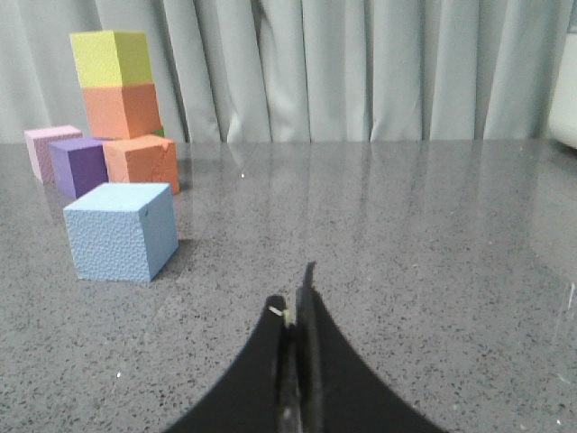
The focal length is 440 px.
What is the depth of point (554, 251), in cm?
37.3
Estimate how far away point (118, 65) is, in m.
0.50
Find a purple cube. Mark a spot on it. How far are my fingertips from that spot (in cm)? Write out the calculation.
Where the fingertips would meet: pixel (297, 327), depth ≈ 11.7 cm
Purple cube: pixel (78, 164), depth ≈ 51.2 cm
Forward = object depth − fingertip depth = 51.2 − 11.7 = 39.5 cm
Right of the fingertips ≈ -24.0 cm
Down from the fingertips ≈ -7.9 cm
Total distance = √(forward² + right² + down²) = √(39.5² + (-24.0)² + (-7.9)²) = 46.9 cm
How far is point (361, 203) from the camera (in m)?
0.49
